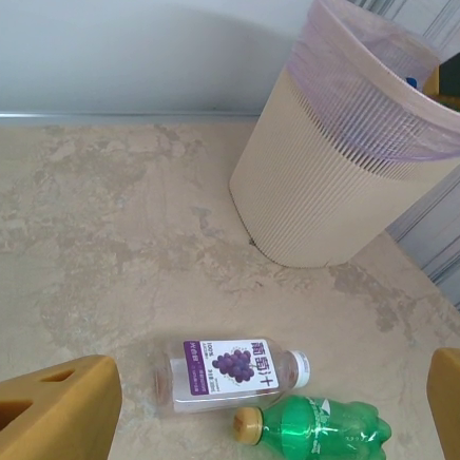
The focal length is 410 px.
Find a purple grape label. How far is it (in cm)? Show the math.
Position in the image: (192, 347)
Opposite edges: (192, 341), (200, 395)
Size in pixels = sqrt((200 - 192)**2 + (395 - 341)**2) = 55 px
Actual size ~ 5.0 cm
Depth = focal length * actual size / size in pixels = 410 * 5.0 / 55 = 37.3 cm
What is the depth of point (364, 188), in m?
0.472
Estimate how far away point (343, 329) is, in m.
0.565
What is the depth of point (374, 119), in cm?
41.1
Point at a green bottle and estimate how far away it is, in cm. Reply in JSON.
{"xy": [317, 432], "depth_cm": 37.3}
